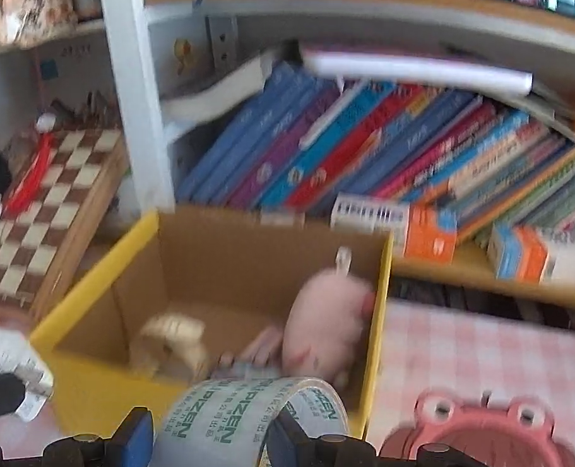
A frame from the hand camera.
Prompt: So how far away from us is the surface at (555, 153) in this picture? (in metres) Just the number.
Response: 0.485

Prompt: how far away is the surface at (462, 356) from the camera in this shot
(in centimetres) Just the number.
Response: 44.8

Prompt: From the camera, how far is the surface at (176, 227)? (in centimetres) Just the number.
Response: 46.9

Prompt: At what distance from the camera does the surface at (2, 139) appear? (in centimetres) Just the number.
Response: 75.2

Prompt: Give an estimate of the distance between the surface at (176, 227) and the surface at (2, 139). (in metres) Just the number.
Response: 0.528

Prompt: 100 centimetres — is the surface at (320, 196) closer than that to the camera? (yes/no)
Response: Yes

